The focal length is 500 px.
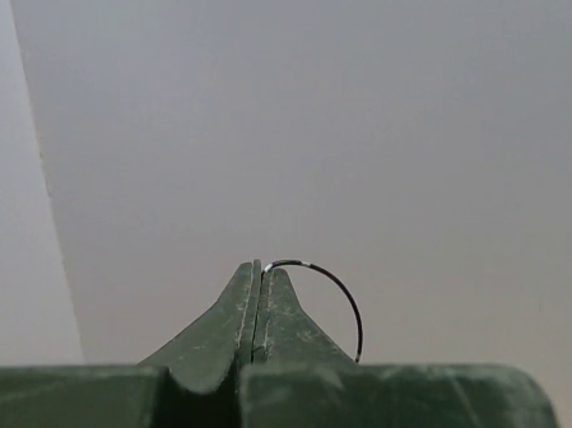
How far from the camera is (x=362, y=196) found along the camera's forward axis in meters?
0.610

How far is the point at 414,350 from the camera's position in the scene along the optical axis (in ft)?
2.260

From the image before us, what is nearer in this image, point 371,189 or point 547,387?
point 371,189

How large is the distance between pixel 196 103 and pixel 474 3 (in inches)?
12.49

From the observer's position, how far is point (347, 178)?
0.602m

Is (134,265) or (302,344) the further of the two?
(134,265)

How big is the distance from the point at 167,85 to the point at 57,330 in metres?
0.344

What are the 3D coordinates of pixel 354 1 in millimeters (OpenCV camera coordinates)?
(72, -222, 522)

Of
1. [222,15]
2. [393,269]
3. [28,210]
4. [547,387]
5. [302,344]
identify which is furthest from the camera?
[547,387]

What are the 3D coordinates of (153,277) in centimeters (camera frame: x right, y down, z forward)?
(-17.6, 8.4, 66.1)

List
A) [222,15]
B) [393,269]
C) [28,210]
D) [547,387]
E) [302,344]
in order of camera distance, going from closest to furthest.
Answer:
[302,344], [222,15], [28,210], [393,269], [547,387]

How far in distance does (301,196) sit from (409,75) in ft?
0.613

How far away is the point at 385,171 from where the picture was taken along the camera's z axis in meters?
0.597

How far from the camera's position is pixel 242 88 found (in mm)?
565

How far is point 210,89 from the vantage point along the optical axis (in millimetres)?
565

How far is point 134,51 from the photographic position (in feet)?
1.796

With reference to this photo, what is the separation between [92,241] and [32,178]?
10.8 cm

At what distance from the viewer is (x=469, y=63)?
21.60 inches

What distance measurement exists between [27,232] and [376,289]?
0.436 meters

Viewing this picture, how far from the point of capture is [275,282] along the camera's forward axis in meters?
0.126

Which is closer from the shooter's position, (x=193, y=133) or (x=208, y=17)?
(x=208, y=17)

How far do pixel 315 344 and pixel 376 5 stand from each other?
507 mm

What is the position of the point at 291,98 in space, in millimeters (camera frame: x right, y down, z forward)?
(6, -131, 568)
